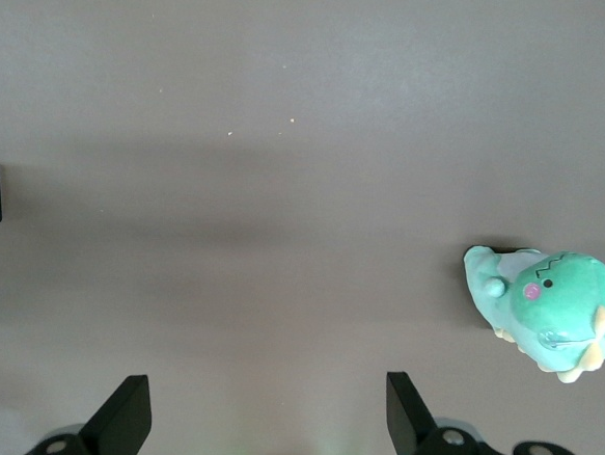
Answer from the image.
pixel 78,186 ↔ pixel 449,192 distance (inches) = 19
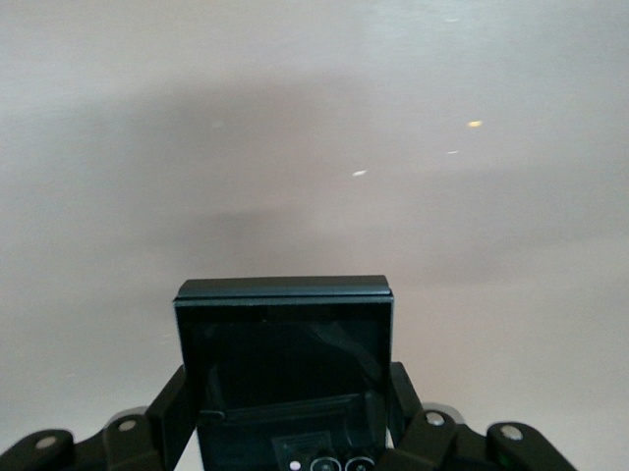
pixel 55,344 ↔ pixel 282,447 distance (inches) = 11
